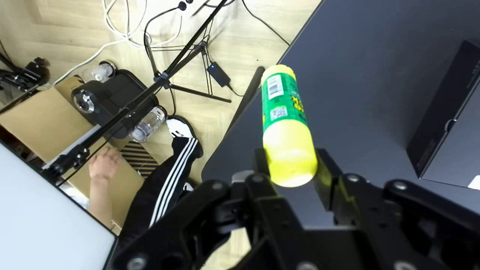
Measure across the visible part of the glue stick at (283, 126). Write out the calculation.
True size ≈ 2.7 cm
Opposite edges: (263, 131), (306, 121)
Size in pixels = √((306 − 263)² + (131 − 121)²) = 44 px
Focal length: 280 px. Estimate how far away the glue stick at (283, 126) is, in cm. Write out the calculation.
Depth = focal length × true size ÷ size in pixels = 280 × 2.7 ÷ 44 = 17.2 cm
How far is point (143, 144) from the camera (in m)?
1.68
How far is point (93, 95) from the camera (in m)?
1.20
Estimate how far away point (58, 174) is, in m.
0.54
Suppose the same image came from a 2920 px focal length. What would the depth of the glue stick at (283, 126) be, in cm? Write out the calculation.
Depth = focal length × true size ÷ size in pixels = 2920 × 2.7 ÷ 44 = 179.2 cm
